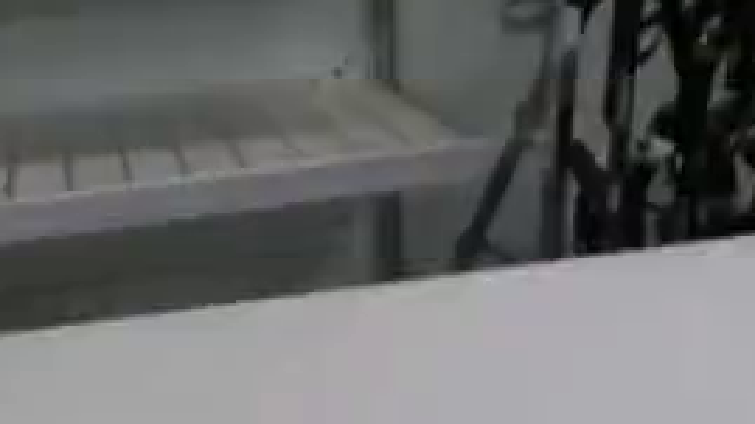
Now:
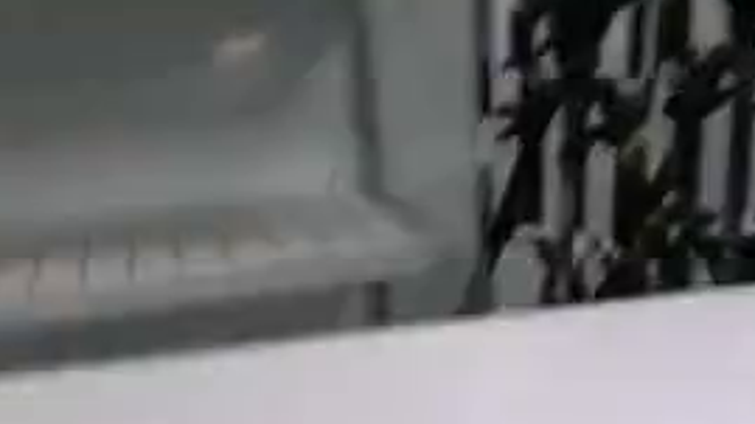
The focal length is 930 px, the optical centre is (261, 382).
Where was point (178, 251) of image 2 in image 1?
[177, 149]
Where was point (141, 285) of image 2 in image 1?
[131, 195]
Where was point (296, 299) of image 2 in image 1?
[294, 207]
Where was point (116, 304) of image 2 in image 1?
[111, 217]
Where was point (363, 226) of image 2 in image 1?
[389, 124]
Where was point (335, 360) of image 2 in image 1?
[485, 312]
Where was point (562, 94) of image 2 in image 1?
out of view
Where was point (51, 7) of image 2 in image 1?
out of view
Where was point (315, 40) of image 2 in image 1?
out of view
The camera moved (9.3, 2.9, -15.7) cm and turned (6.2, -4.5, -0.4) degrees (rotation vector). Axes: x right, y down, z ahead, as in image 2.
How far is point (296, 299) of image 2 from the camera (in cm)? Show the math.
Match in image 1: (294, 207)
Lens distortion: small
With the camera's turn undone = (294, 207) rotated by (-6.2, 4.5, 0.4) degrees = (367, 309)
Disparity in x = 367 - 296 = 71 px
Pixels from centre = 367 - 261 = 106 px
Depth = (focal length · move right - pixels from centre · move ahead) / disparity = (930 · 9.3 - 106 · (-15.7)) / 71 = (8649 - (-1664.2)) / 71 = 10313.2 / 71 = 145.3 cm
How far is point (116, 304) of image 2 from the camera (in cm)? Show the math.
Match in image 1: (111, 217)
Lens distortion: small
With the camera's turn undone = (111, 217) rotated by (-6.2, 4.5, 0.4) degrees = (187, 320)
Disparity in x = 187 - 116 = 71 px
Pixels from centre = 187 - 261 = -74 px
Depth = (focal length · move right - pixels from centre · move ahead) / disparity = (930 · 9.3 - (-74) · (-15.7)) / 71 = (8649 - 1161.8) / 71 = 7487.2 / 71 = 105.5 cm
